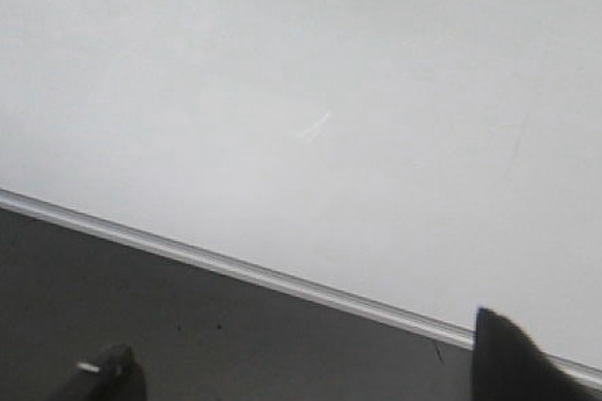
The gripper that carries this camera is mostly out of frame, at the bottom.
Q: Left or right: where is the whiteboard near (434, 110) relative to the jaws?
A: right
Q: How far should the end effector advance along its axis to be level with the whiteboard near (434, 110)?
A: 27.7 cm
